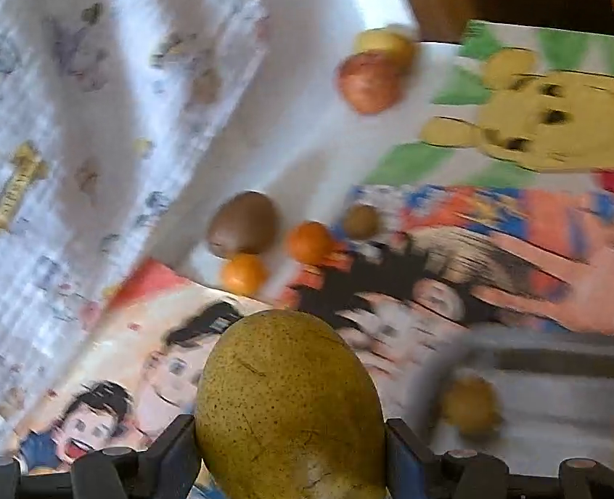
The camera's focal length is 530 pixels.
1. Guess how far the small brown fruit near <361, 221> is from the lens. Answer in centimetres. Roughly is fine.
about 39 centimetres
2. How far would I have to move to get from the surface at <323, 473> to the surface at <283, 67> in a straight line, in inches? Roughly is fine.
about 19 inches
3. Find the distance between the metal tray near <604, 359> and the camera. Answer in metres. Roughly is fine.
about 0.23 metres
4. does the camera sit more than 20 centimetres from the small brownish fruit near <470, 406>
yes
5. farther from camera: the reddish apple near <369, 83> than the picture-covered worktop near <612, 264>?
yes
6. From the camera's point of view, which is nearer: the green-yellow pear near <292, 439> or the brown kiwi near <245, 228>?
the green-yellow pear
